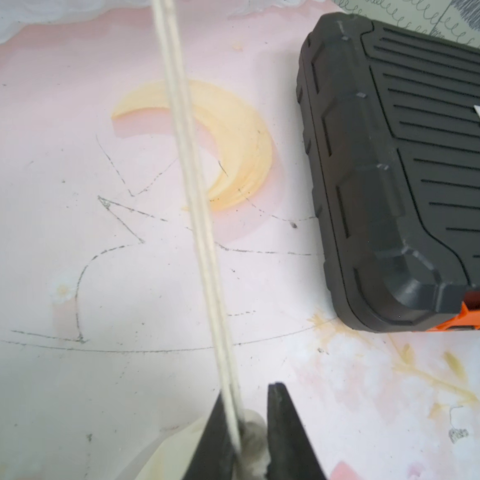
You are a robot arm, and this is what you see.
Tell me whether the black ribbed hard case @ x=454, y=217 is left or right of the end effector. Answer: right
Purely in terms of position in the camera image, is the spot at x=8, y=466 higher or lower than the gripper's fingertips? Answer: lower
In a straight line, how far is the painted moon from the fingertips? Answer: around 246 millimetres
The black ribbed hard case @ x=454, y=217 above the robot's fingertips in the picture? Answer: yes
